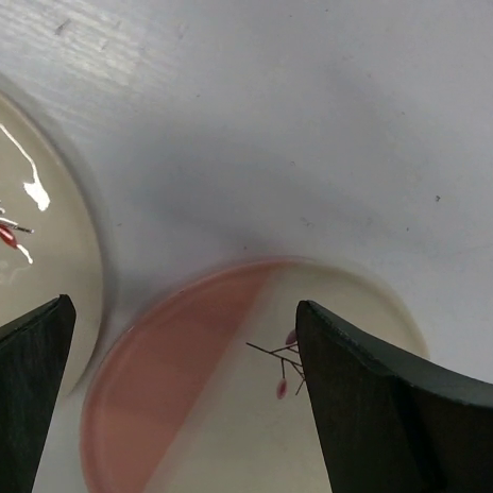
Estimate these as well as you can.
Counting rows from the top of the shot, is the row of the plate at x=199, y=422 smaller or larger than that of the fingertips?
larger
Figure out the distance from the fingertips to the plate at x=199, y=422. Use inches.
4.6
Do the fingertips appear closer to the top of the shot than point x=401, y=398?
yes
